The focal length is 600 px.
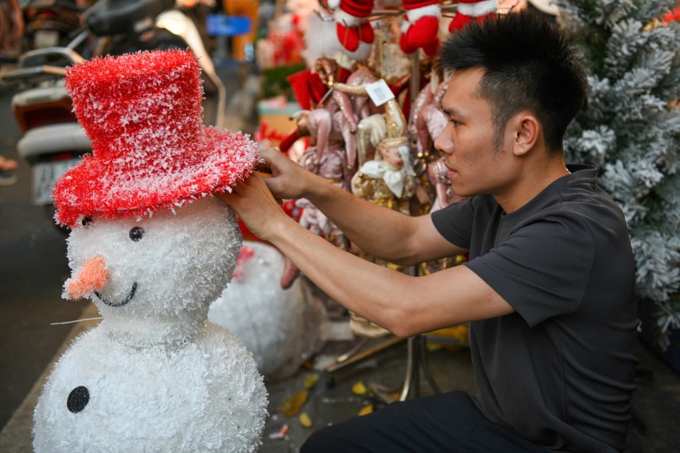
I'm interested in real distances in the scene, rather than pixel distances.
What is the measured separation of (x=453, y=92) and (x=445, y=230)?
0.52m

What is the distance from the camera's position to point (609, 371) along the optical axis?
1458mm

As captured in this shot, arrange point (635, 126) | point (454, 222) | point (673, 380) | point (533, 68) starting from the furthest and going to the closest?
point (673, 380)
point (635, 126)
point (454, 222)
point (533, 68)

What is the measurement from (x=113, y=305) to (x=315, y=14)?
5.48 feet

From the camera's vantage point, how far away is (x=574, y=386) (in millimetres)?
1435

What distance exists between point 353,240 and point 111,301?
779 mm

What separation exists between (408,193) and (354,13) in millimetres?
662

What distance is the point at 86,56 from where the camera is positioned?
4352 millimetres

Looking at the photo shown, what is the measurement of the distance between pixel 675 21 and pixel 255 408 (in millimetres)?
2088

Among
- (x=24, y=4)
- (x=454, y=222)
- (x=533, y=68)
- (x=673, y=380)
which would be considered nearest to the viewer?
(x=533, y=68)

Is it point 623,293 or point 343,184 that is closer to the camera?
point 623,293

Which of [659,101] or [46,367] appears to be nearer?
[659,101]

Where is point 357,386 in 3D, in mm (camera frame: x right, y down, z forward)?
(78, 707, 2662)

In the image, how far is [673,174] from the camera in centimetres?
232

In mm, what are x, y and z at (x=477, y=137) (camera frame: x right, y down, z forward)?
(330, -214, 1445)

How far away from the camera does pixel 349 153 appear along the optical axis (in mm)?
2236

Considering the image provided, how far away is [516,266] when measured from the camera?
1.33 meters

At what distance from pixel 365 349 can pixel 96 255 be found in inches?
75.7

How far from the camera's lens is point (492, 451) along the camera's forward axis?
155 centimetres

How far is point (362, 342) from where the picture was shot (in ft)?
9.59

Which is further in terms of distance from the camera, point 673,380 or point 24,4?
point 24,4

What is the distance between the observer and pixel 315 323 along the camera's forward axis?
292 centimetres

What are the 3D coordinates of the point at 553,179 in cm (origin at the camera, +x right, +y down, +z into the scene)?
(53, -12, 150)
